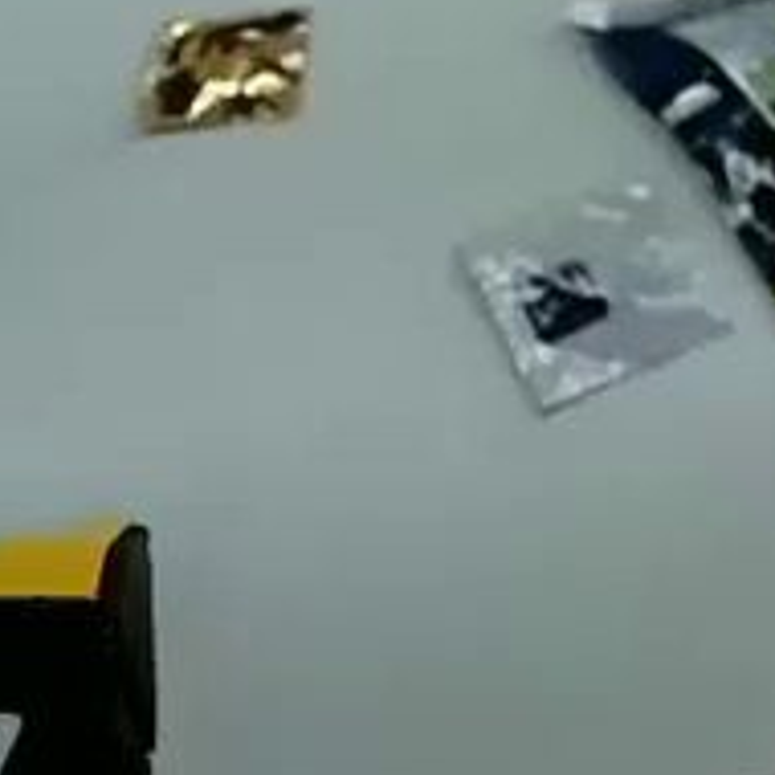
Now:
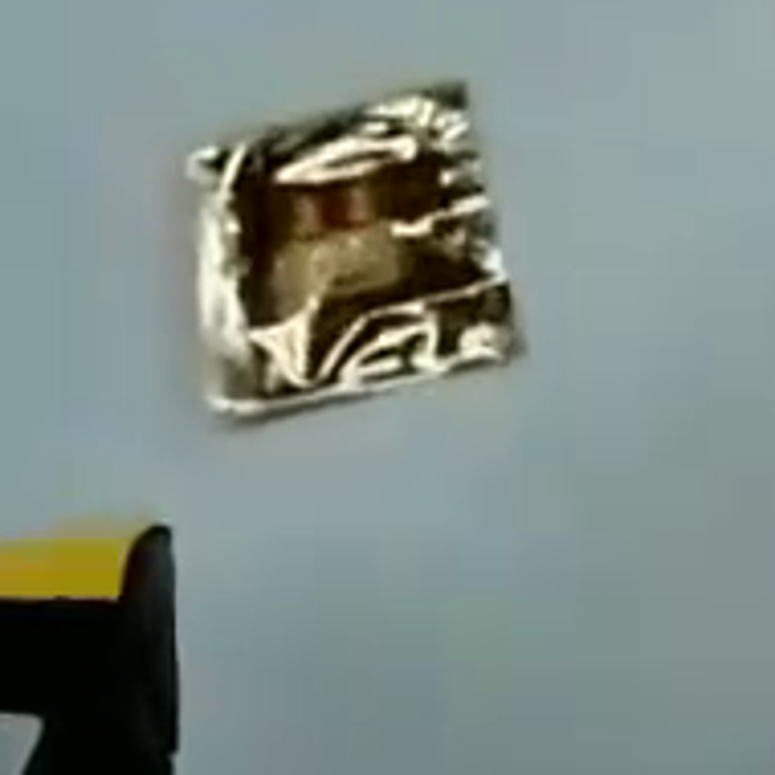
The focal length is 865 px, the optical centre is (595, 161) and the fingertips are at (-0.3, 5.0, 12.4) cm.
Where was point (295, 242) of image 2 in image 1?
[200, 66]
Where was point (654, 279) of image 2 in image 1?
[377, 98]
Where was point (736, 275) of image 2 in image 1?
[421, 101]
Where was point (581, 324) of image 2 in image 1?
[332, 115]
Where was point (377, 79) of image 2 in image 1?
[265, 4]
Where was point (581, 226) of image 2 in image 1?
[347, 74]
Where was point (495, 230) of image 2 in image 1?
[303, 71]
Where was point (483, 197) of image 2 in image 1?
[302, 58]
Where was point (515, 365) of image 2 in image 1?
[293, 124]
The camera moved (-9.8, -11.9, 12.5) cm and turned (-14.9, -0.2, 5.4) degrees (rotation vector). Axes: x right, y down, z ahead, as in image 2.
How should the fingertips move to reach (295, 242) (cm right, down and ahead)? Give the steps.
Same point in image 1: (200, 66)
Lens distortion: large, but it has little effect on this depth
Without the rotation = (200, 66) rotated by (14.9, 0.2, -5.4) degrees = (162, -132)
Disparity in y = -132 - 242 = -374 px
Pixels from centre = -132 - 161 = -293 px
Depth = (focal length × move down - pixels from centre × move ahead) / disparity = (865 × (-11.9) - (-293) × 12.5) / (-374) = (-10293.5 - (-3662.5)) / (-374) = -6631 / (-374) = 17.7 cm
Right of the camera ≈ -6.5 cm
Down from the camera ≈ 1.7 cm
From the fingertips = (right, down, depth) - fingertips = (-6.5, 1.7, 17.7) - (-0.3, 5.0, 12.4) = (-6.2, -3.3, 5.3) cm
Would the fingertips close on that exact spot? no
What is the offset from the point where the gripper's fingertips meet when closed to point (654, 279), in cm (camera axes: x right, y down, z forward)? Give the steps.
Same point in image 1: (377, 98)
Lens distortion: small
Without the rotation = (377, 98) rotated by (14.9, 0.2, -5.4) degrees = (353, -115)
Disparity in y = -115 - 279 = -394 px
Pixels from centre = -115 - 161 = -276 px
Depth = (focal length × move down - pixels from centre × move ahead) / disparity = (865 × (-11.9) - (-276) × 12.5) / (-394) = (-10293.5 - (-3450)) / (-394) = -6843.5 / (-394) = 17.4 cm
Right of the camera = (x - centre x) × depth / focal length = (654 - 595) × 17.4 / 865 = 1.2 cm
Down from the camera = (y - centre y) × depth / focal length = (279 - 161) × 17.4 / 865 = 2.4 cm
From the fingertips = (right, down, depth) - fingertips = (1.2, 2.4, 17.4) - (-0.3, 5.0, 12.4) = (1.5, -2.6, 5.0) cm
Would the fingertips close on that exact spot? no
